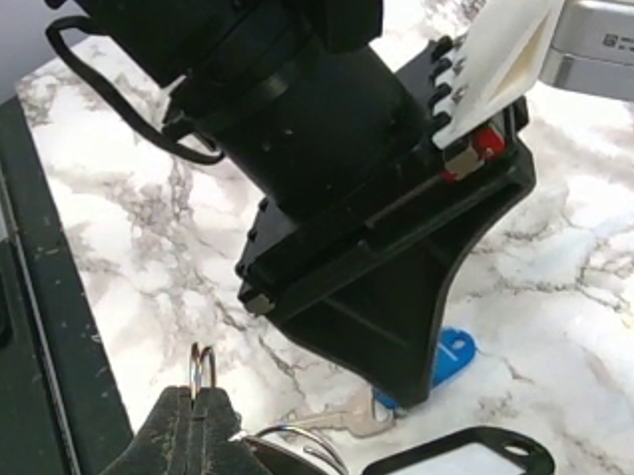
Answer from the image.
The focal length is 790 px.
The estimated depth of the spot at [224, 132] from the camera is 23.3 cm.
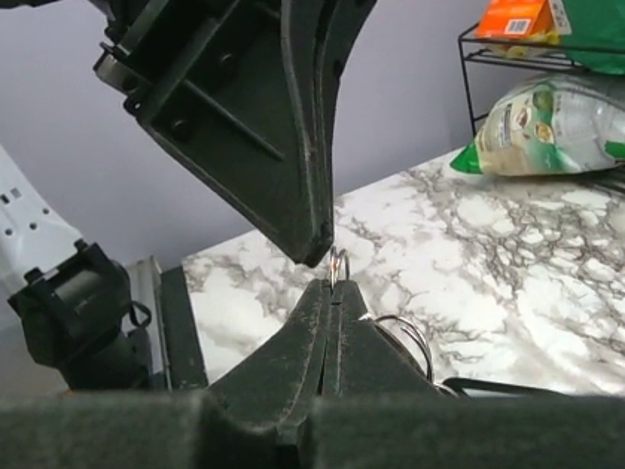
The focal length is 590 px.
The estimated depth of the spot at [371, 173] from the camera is 88.6 cm.
